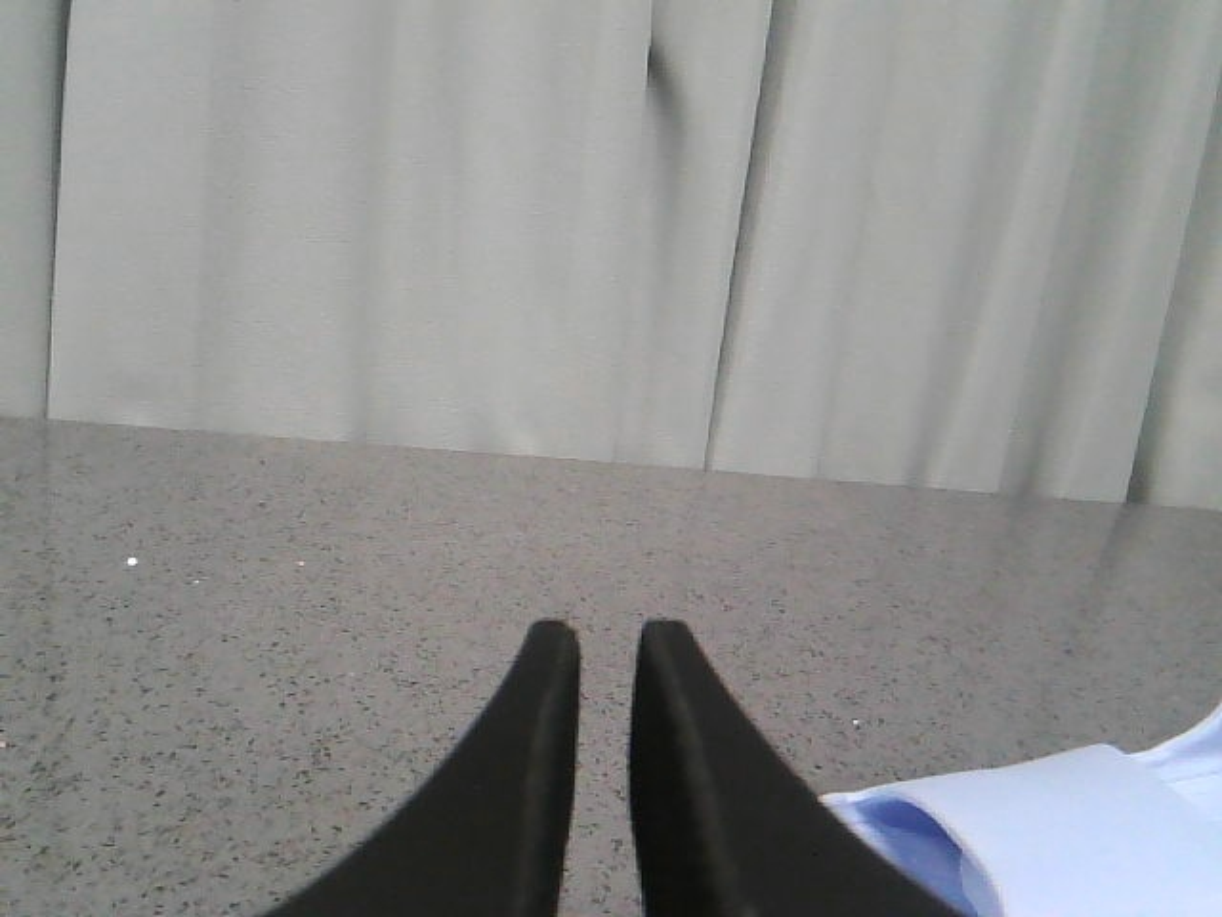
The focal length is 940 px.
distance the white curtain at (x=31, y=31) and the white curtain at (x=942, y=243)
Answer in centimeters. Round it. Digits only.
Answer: 62
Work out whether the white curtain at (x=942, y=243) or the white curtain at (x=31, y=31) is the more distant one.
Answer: white curtain at (x=942, y=243)
